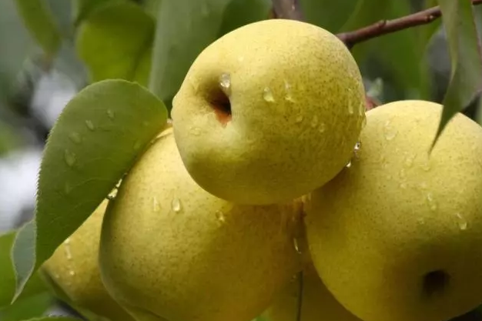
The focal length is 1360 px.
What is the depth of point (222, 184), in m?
0.462
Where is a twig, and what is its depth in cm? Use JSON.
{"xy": [299, 308], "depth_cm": 52.2}
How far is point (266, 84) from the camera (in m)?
0.451
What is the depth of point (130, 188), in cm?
49.8
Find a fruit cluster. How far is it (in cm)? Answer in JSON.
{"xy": [296, 212], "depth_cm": 50.1}
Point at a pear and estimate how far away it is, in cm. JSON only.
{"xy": [416, 219], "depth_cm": 45.5}
